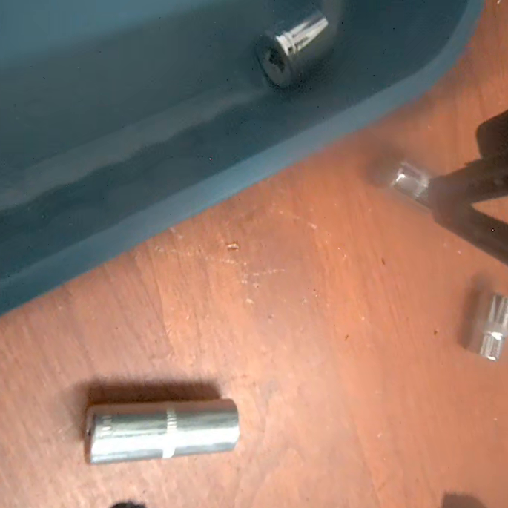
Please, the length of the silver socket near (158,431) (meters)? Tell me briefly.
Estimated 0.048m.

